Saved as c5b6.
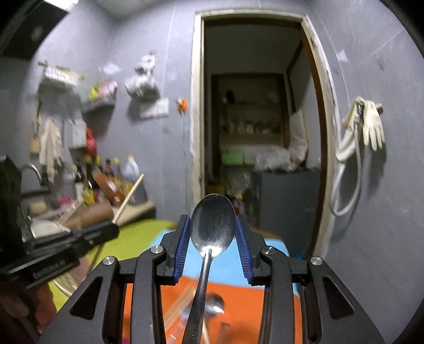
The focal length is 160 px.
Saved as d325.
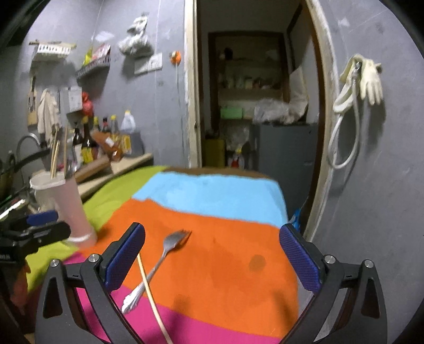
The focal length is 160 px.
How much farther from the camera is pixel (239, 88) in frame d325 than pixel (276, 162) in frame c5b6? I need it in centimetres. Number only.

59.8

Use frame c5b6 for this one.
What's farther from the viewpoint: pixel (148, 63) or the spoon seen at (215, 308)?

pixel (148, 63)

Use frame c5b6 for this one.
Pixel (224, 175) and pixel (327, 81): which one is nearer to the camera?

pixel (327, 81)

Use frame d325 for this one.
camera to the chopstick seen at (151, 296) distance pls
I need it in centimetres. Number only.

14.6

